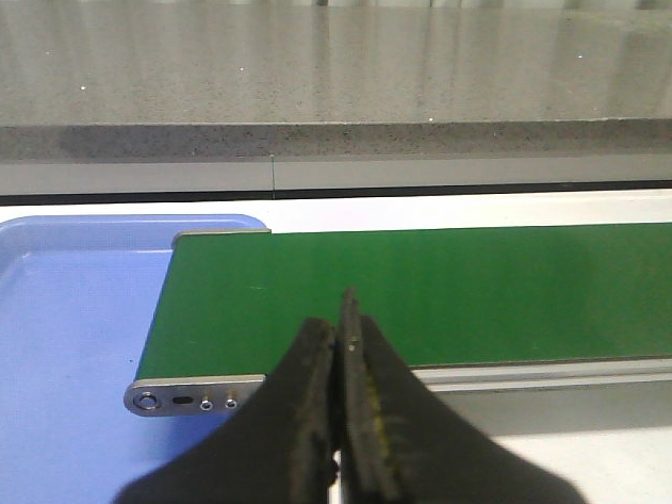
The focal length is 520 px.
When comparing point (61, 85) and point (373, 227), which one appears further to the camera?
point (61, 85)

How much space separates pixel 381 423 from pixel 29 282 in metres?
0.491

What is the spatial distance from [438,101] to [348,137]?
140 mm

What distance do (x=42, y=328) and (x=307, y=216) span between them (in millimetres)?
276

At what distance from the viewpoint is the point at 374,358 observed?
3.69 inches

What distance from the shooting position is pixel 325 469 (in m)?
0.081

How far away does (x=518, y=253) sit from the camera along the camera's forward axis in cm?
42.2

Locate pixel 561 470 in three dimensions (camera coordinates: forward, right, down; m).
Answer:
(0.346, 0.146, 0.140)

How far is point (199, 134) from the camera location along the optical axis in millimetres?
554

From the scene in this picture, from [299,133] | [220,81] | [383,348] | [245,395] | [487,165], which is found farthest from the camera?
[220,81]

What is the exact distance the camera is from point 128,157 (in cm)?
56.3

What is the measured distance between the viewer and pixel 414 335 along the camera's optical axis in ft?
1.126

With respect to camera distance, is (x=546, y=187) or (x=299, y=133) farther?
(x=546, y=187)

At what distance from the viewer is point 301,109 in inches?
23.34

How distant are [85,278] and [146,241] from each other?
0.063 meters

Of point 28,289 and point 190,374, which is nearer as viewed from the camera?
point 190,374

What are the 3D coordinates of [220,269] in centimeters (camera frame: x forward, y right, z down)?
(39.6, -8.7, 1.3)

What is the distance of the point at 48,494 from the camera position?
31.9 cm

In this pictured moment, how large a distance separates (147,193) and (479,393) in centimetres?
43.0

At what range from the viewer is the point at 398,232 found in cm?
44.3

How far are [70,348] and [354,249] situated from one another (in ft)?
0.767

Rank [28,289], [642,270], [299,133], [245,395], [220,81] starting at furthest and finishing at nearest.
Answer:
[220,81], [299,133], [28,289], [642,270], [245,395]

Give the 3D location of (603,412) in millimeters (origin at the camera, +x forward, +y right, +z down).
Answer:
(383, 192, 115)
